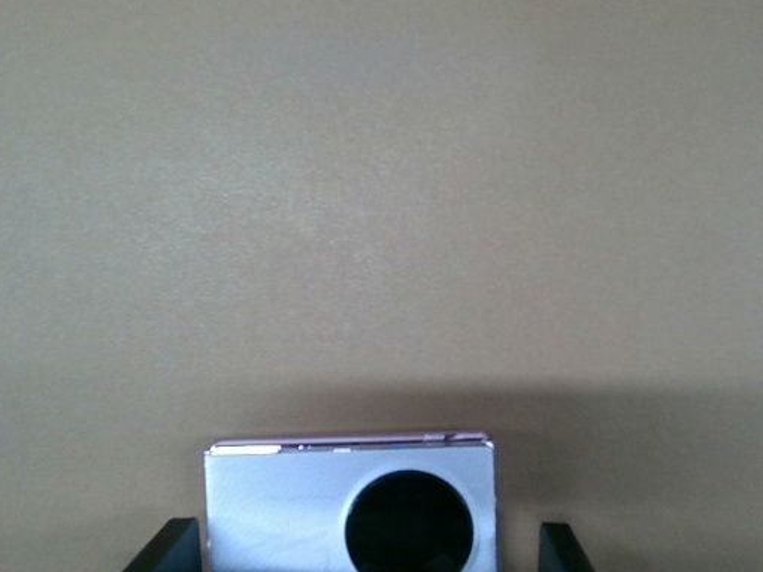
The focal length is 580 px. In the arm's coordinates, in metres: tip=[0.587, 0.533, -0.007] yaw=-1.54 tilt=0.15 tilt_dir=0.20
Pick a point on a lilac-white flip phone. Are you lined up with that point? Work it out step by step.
Lilac-white flip phone: pixel (350, 563)
Going straight down, the gripper lands at: (374, 536)
Offset right in the picture ≈ -0.004 m
Offset up in the picture ≈ 0.003 m
Picture right, in the arm's axes = (cos(yaw), sin(yaw)) = (cos(-1.54), sin(-1.54)) = (0.031, -1.000)
Picture up, in the arm's axes = (-sin(yaw), cos(yaw)) = (1.000, 0.031)
Move = offset right × picture right + offset up × picture up = -0.004 × (0.031, -1.000) + 0.003 × (1.000, 0.031) = (0.003, 0.004) m
Goal = tip + move = (0.587, 0.533) + (0.003, 0.004) = (0.590, 0.537) m
Length of the move = √(0.003² + 0.004²) = 0.005 m
Lined up (within 0.02 m)? 0.005 < 0.02, so yes
